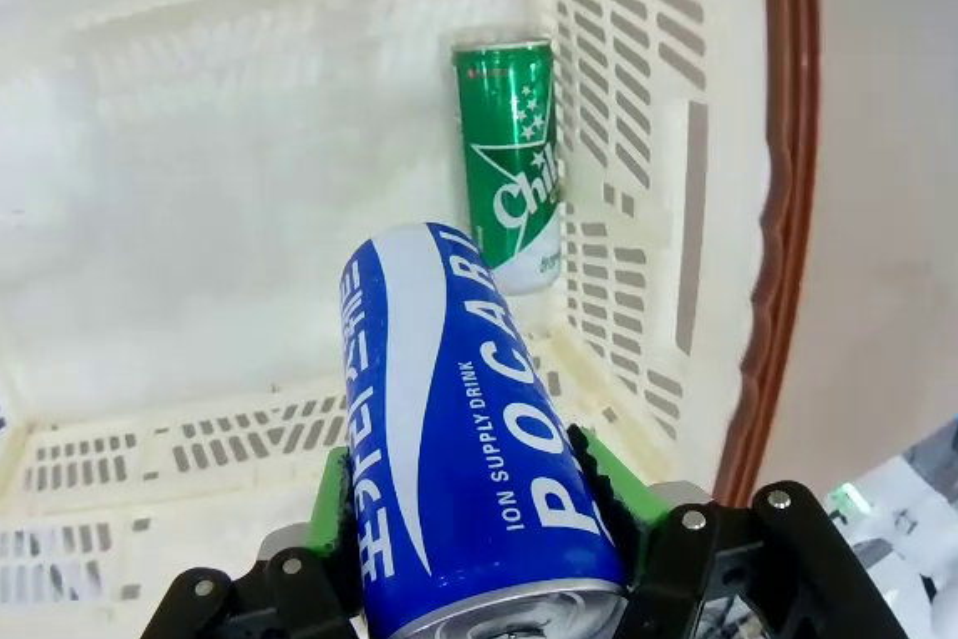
In OpenGL-style texture coordinates with v = 0 at the bottom of the image, which has the smaller v, the green can at (514,163) or the blue can at (460,449)?
The blue can

If this were one lens of a stereo pair, which would show the larger disparity between left and right images: the green can at (514,163) or the blue can at (460,449)?
The blue can

